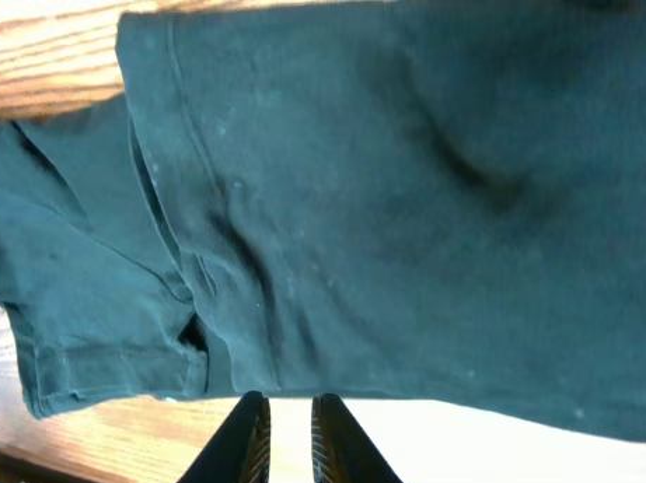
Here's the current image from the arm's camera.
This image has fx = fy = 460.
how far do the fingers have to go forward to get to the dark cloth at pixel <374, 207>
Answer in metres.
Around 0.077 m.
How far apart sideways are the gripper tips and the dark cloth at pixel <374, 207>, and in what direction in metres?
0.029 m right.
How far is the dark cloth at pixel <374, 207> displaced vertically from the end effector's aim, in the end effector frame in metres?
0.019 m up.
